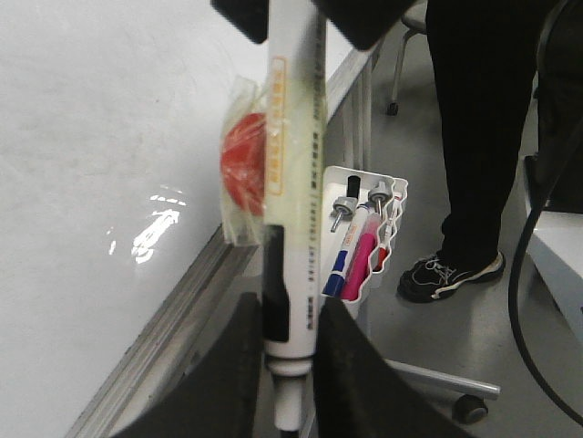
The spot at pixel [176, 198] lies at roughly 22.9 centimeters from the camera.
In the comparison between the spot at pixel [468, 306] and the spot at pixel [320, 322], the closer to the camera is the spot at pixel [320, 322].
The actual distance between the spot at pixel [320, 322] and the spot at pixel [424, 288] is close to 127.8 centimeters.
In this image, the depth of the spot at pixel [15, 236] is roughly 17.2 centimeters.
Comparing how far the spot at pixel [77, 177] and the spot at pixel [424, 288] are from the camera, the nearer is the spot at pixel [77, 177].
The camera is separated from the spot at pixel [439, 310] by 130.0 centimeters.
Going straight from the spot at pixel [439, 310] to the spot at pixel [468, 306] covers 8.5 centimeters.
